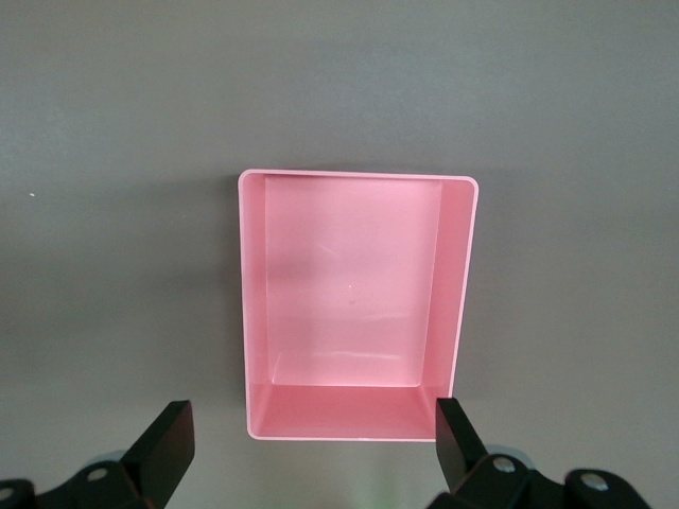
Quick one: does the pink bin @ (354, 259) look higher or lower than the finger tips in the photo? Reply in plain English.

The pink bin @ (354, 259) is higher in the photo.

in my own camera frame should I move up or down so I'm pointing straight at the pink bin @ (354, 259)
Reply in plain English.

The gripper should go up.

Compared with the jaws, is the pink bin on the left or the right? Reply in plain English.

right

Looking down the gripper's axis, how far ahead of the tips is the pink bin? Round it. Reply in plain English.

It's 37 cm.

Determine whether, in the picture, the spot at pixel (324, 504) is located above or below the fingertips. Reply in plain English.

In the picture, the spot at pixel (324, 504) is below the fingertips.

